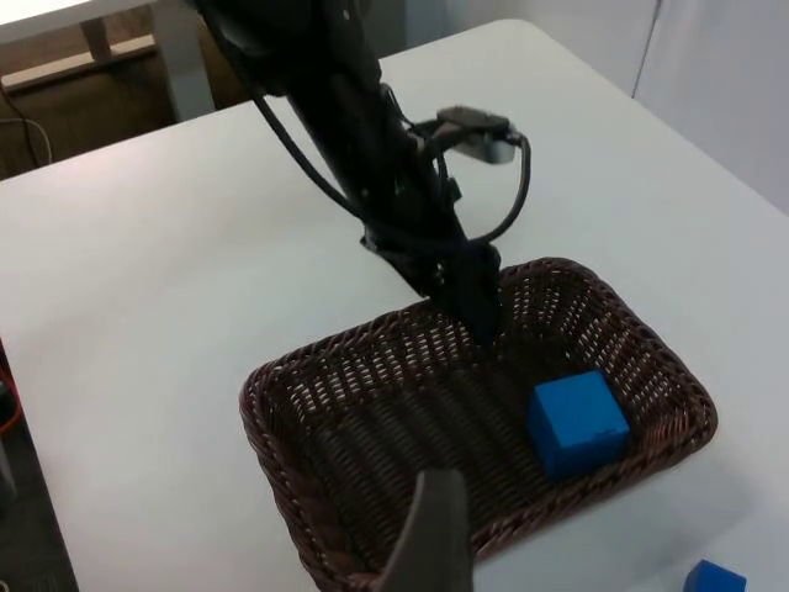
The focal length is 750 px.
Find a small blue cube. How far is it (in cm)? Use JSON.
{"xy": [576, 424], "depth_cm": 50.8}
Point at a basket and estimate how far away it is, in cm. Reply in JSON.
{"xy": [396, 397], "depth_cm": 59.1}
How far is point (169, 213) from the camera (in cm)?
73.3
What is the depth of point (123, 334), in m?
0.64
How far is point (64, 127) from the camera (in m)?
2.03
